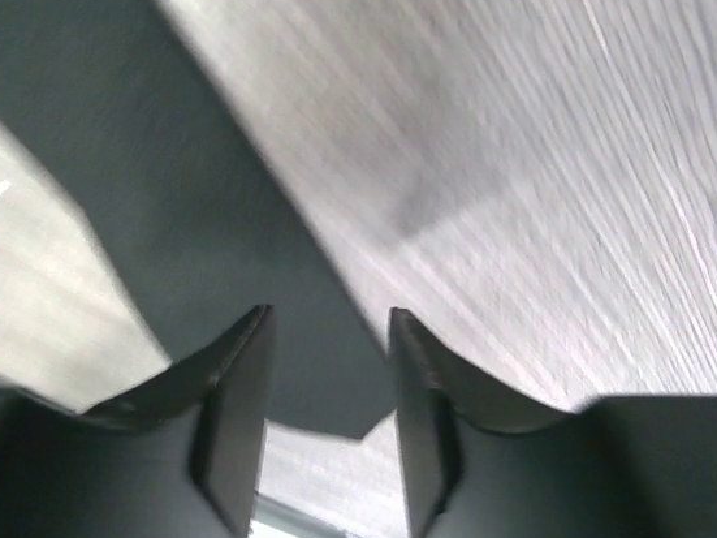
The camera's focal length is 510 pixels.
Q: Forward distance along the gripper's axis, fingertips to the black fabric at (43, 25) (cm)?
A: 3.9
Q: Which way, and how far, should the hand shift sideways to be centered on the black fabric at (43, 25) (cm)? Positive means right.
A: -6.9
